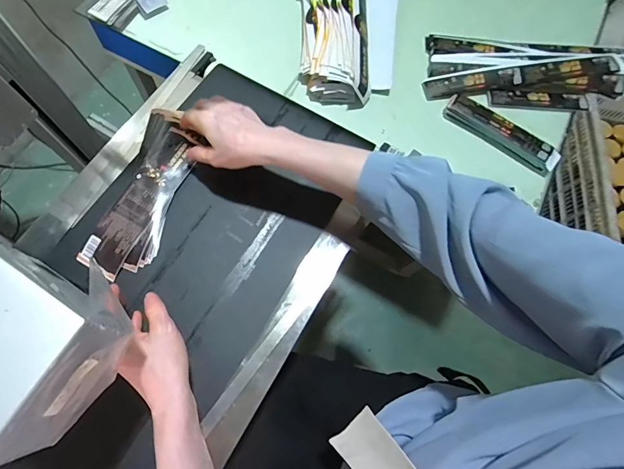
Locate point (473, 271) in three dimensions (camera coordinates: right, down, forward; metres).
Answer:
(0.153, 0.034, 0.387)

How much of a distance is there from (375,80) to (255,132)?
0.37 metres

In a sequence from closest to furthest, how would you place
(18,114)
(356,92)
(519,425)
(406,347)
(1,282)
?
(1,282), (519,425), (18,114), (356,92), (406,347)

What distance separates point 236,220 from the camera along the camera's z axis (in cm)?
51.7

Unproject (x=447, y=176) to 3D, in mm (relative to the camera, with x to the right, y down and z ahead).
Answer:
(139, -63, 406)

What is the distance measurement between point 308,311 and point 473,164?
1.456 ft

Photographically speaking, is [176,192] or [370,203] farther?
[176,192]

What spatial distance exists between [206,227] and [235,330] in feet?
0.47

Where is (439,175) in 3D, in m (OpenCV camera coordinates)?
(0.131, -0.064, 0.406)

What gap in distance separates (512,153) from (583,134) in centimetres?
58.9

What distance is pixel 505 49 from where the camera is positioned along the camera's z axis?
738 mm

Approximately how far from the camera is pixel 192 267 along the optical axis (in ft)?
1.61

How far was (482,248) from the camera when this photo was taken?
1.224 ft

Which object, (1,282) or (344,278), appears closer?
(1,282)

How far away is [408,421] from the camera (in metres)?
0.54

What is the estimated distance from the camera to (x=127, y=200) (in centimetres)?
48.8

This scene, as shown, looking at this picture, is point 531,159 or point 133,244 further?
point 531,159

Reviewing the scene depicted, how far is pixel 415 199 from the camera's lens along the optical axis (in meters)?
0.41

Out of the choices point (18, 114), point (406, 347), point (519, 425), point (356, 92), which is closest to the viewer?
point (519, 425)

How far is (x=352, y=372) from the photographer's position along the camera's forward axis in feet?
2.18

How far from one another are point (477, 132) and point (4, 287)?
72.5 centimetres

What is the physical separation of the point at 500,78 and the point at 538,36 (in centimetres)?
31.4

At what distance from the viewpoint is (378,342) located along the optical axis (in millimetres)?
1147
